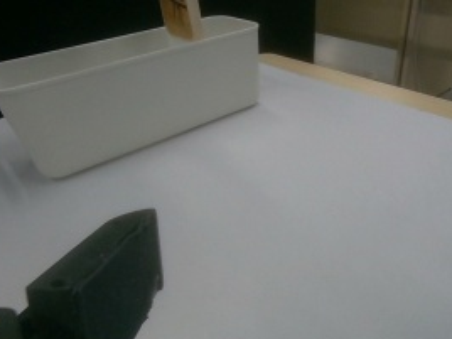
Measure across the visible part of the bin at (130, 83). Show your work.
Actual size: about 26.2 cm
Opposite edges: (12, 126), (256, 34)
Apparent size = sqrt((256 - 12)^2 + (126 - 34)^2) = 261 px
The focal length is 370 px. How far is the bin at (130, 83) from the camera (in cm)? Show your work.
Distance from the camera = focal length * actual size / apparent size = 370 * 26.2 / 261 = 37.1 cm
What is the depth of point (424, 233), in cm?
27.3
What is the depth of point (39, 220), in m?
0.310
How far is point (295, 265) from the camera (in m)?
0.255
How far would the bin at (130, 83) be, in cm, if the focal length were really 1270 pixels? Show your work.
Distance from the camera = focal length * actual size / apparent size = 1270 * 26.2 / 261 = 127.5 cm
